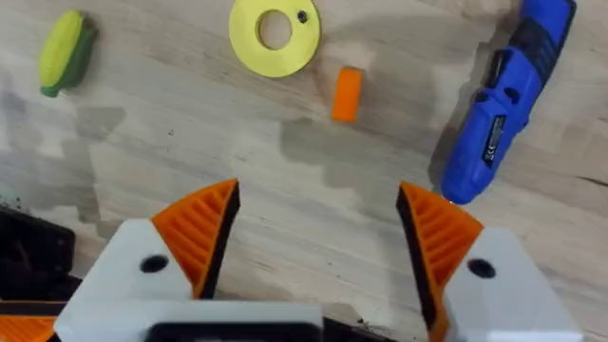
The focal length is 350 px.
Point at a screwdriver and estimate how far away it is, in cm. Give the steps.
Pixel: (501, 109)
Opposite edges: (483, 87), (531, 109)
Span in the image = √((531 - 483)² + (109 - 87)²) = 53 px
Real span ≈ 4.7 cm
Distance from the camera = focal length · real span / span in the image = 350 · 4.7 / 53 = 31.0 cm
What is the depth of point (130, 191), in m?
0.424
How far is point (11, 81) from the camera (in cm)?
39.1
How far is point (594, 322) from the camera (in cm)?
42.5
